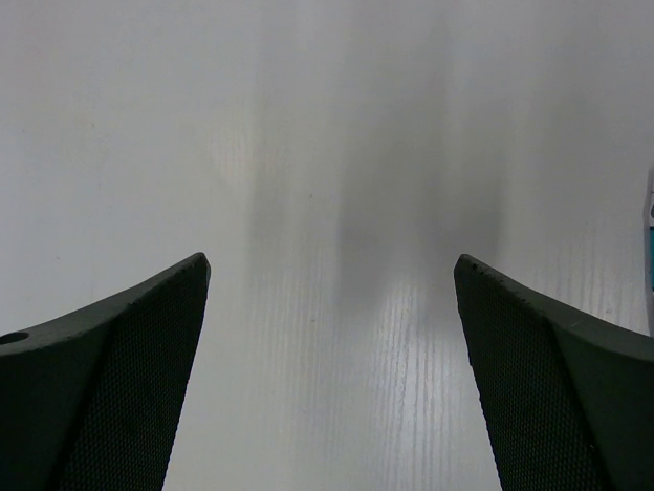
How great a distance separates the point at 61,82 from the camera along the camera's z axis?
1.256 ft

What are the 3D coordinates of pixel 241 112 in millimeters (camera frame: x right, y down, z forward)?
(-62, -100, 296)

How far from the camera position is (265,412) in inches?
10.56

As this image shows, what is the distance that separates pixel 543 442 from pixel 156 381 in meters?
0.096

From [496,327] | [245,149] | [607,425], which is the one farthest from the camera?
[245,149]

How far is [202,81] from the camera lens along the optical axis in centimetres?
31.5

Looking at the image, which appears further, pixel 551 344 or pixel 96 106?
pixel 96 106

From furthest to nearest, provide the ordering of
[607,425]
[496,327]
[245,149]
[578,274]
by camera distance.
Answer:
[245,149]
[578,274]
[496,327]
[607,425]

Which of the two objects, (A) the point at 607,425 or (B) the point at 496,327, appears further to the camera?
(B) the point at 496,327

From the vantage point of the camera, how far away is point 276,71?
0.945 ft

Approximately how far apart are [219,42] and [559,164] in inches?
10.30

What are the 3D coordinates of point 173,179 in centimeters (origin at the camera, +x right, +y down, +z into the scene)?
(-12.0, -5.3, 31.5)

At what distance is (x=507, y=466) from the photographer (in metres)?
0.103

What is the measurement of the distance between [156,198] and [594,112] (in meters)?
0.305

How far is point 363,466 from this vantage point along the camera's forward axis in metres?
0.243

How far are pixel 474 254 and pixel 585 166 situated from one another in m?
0.075

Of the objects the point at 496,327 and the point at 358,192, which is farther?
the point at 358,192

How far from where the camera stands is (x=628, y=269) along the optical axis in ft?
0.659

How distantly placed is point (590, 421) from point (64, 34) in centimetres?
50.1

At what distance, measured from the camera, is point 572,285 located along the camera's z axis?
209mm

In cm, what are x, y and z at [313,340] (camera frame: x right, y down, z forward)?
(-0.7, 6.0, 26.0)

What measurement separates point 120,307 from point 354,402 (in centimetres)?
18.4

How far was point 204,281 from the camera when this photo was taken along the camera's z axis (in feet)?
0.493
